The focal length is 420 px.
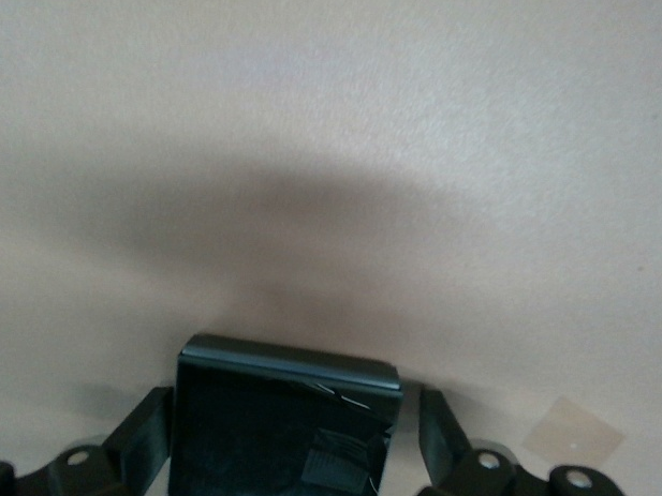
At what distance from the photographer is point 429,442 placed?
13.2 centimetres

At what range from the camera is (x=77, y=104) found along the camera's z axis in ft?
0.433

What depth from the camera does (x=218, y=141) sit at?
0.133m

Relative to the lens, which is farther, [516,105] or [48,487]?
[516,105]

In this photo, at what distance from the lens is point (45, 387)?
0.150 m

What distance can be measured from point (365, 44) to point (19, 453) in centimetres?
19.3

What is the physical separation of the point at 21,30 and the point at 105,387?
0.399ft

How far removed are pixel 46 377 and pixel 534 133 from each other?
189 millimetres

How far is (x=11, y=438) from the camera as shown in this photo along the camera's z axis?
0.154 m

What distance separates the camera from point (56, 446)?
0.506 feet

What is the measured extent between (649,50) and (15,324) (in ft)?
0.749

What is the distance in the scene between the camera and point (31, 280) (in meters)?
0.143

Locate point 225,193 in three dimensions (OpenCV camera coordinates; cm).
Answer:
(-3.5, -1.8, 13.6)

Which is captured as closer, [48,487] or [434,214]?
[48,487]

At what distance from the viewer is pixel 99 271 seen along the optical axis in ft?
0.465

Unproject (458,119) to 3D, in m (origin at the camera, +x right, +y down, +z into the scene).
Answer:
(0.040, -0.041, 0.131)
